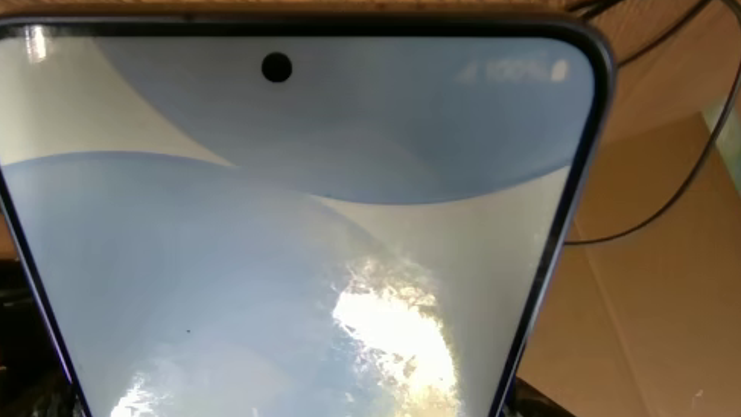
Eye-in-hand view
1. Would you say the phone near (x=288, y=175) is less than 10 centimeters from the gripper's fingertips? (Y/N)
Y.
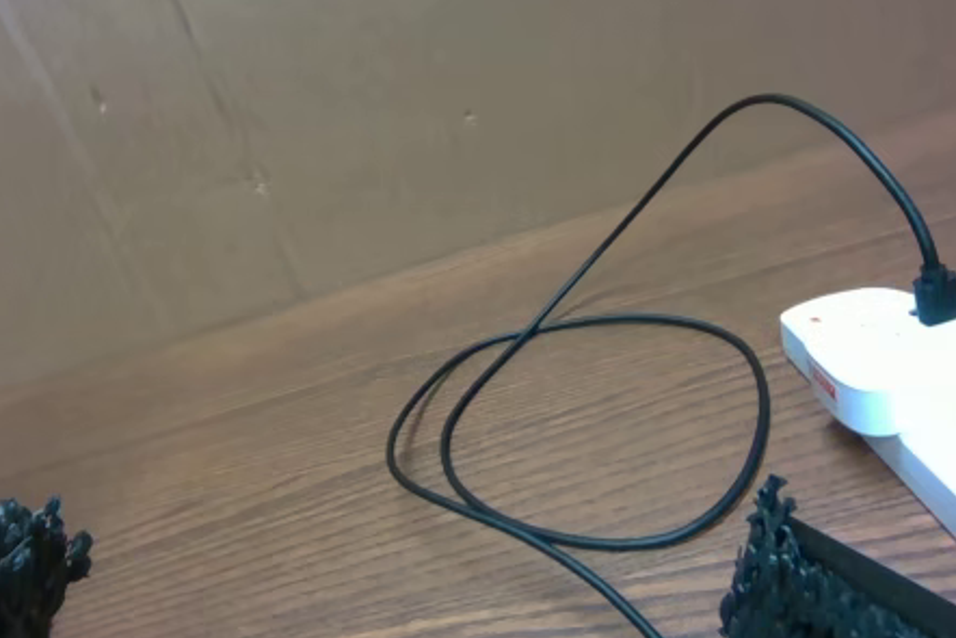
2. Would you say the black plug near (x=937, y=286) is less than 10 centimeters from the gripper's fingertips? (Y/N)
N.
